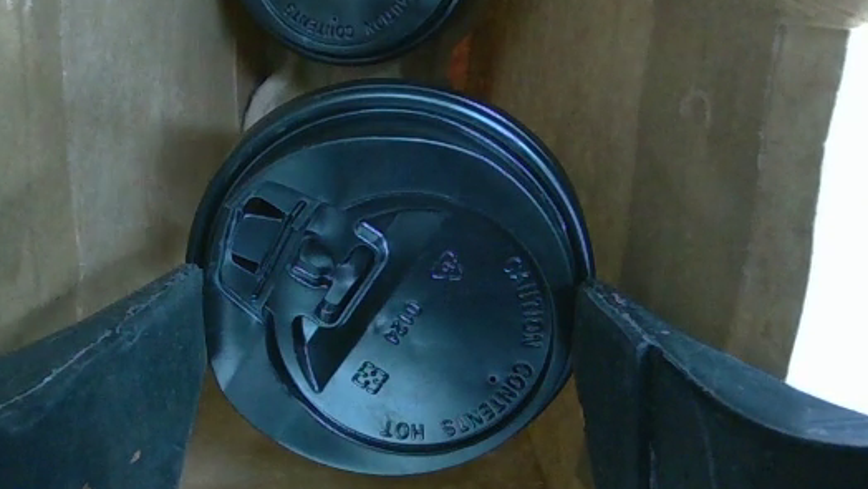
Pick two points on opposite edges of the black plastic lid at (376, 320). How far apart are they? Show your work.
Physical size ≈ 8.2 cm
Opposite edges: (343, 468), (430, 88)
Apparent size = √((430 - 343)² + (468 - 88)²) = 390 px
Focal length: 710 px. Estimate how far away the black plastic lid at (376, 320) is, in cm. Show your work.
Depth = focal length · physical size / apparent size = 710 · 8.2 / 390 = 14.9 cm
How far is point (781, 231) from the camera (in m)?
0.111
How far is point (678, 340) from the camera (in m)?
0.102
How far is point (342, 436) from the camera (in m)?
0.151
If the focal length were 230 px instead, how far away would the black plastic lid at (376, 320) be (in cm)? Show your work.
Depth = focal length · physical size / apparent size = 230 · 8.2 / 390 = 4.8 cm
